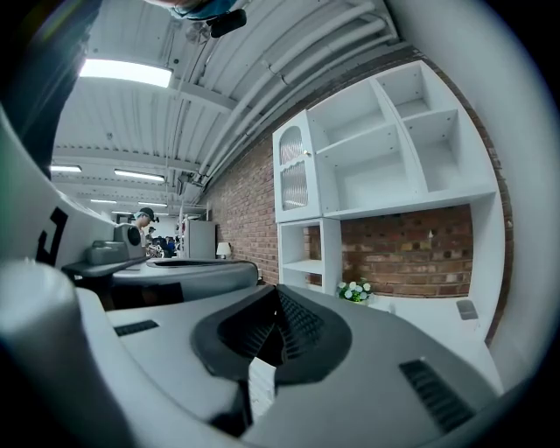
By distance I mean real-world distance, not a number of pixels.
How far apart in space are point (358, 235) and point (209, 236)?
2.431 meters

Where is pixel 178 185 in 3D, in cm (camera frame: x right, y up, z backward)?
(-290.3, 103.4, -321.3)

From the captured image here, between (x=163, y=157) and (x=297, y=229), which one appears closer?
(x=297, y=229)

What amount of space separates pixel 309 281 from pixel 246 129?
1899 millimetres

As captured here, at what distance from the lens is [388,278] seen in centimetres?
57.9

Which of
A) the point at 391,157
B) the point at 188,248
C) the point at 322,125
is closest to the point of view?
the point at 391,157

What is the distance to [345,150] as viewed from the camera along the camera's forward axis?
0.578 meters

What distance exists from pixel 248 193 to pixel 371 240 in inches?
58.72

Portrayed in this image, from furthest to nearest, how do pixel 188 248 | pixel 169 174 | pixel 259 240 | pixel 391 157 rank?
pixel 169 174
pixel 188 248
pixel 259 240
pixel 391 157

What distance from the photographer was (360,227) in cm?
72.4

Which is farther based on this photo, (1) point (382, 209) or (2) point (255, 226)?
(2) point (255, 226)

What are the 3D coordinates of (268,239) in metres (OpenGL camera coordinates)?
(-0.117, -0.184, -1.363)

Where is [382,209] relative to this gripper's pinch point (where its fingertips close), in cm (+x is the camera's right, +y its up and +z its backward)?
(39.6, 9.9, -31.5)

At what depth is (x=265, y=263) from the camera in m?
1.371

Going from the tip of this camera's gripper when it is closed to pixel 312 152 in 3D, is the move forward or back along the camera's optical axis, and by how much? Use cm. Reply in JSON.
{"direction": "forward", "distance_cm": 50.9}

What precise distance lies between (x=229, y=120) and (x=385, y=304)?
2126 mm

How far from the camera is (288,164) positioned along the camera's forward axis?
739mm

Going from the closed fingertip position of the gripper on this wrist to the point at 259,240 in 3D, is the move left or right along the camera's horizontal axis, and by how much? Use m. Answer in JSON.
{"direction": "left", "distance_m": 0.219}

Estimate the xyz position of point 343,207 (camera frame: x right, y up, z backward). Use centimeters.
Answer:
(38.4, 8.3, -74.4)

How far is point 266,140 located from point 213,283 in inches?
70.26

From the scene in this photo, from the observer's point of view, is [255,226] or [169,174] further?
[169,174]

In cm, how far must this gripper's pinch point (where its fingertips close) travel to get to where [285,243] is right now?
68.5

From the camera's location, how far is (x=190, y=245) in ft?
6.811

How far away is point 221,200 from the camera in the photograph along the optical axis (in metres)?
2.439

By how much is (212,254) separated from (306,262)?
2.137m

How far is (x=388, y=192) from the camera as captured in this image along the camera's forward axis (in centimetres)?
56.4

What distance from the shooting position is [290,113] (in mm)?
1229
